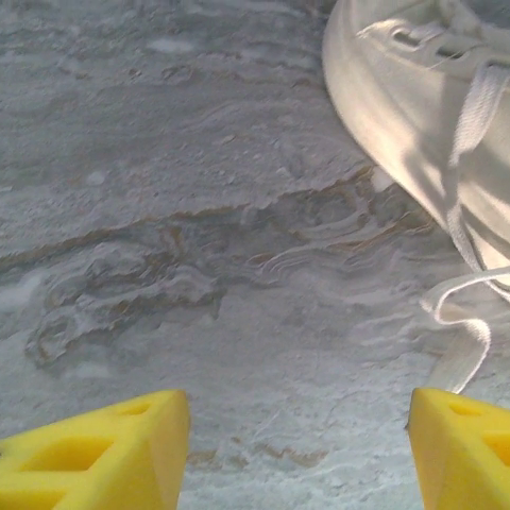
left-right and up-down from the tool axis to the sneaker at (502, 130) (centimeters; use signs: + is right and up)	[9.3, 4.2]
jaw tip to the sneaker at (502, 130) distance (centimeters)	16.4
